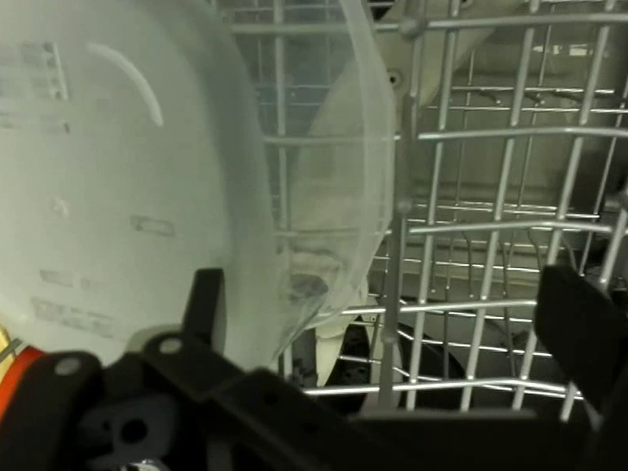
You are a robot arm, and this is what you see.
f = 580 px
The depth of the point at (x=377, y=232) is 218 mm.
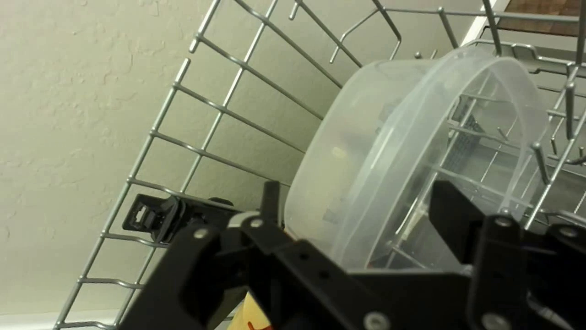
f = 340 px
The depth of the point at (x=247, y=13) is 402 mm.
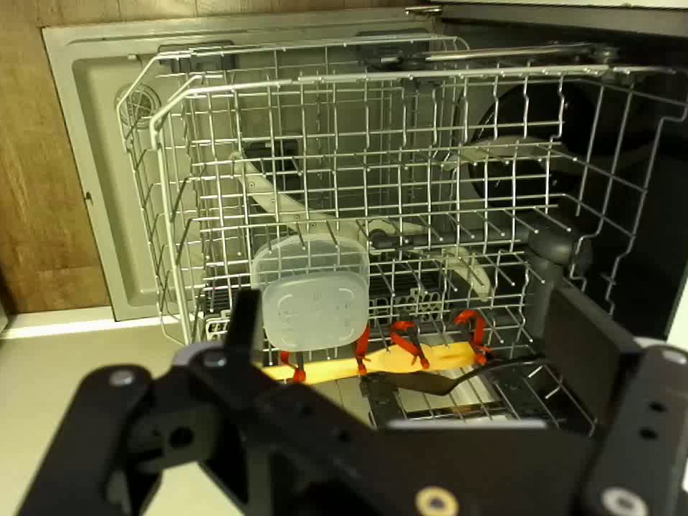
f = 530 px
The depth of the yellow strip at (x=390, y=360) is 788 mm.
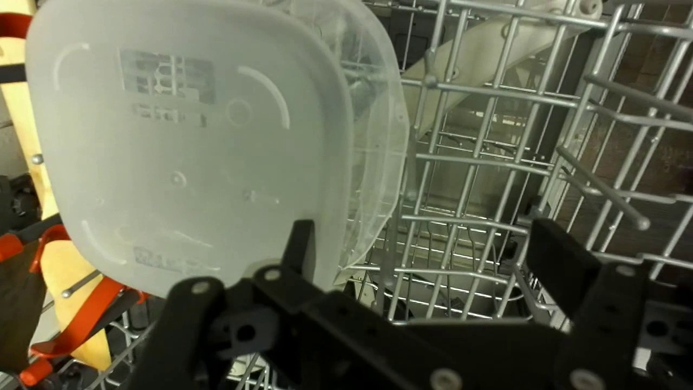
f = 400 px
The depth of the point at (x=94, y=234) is 185 mm.
